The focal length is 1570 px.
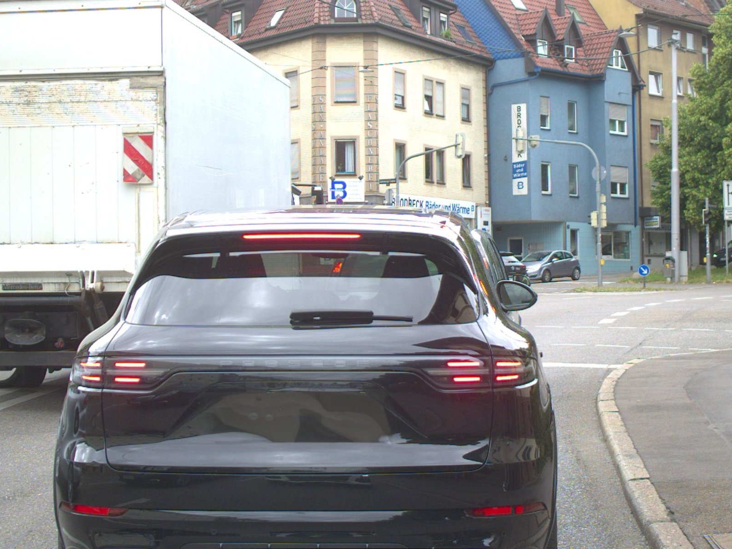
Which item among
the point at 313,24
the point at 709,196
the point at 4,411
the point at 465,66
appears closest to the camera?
the point at 4,411

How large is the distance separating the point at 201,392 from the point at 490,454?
1.06 m

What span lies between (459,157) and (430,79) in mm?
4492

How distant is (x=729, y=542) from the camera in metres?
7.53

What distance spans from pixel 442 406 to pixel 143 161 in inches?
315

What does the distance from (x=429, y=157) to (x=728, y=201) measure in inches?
576

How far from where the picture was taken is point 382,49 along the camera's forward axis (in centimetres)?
6912

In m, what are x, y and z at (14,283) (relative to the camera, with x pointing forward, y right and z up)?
(13.34, -3.00, -0.08)

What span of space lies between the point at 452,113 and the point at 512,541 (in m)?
69.4

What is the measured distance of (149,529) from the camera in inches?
221

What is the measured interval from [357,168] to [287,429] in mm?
68933

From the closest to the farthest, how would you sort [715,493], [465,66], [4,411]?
[715,493], [4,411], [465,66]

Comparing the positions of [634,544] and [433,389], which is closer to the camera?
[433,389]

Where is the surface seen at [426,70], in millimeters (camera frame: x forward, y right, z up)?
(72169, 2760, 9340)

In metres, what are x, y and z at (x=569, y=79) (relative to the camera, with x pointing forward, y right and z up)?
(79.68, 10.31, 9.84)

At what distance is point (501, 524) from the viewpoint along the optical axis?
5.57 m

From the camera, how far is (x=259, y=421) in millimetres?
5615

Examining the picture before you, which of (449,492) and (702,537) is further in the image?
(702,537)

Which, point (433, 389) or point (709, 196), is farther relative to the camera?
point (709, 196)

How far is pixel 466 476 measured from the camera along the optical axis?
5.56 m

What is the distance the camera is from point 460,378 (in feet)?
18.4

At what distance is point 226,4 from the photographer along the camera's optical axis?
75797 millimetres

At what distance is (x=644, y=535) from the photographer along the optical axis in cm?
809
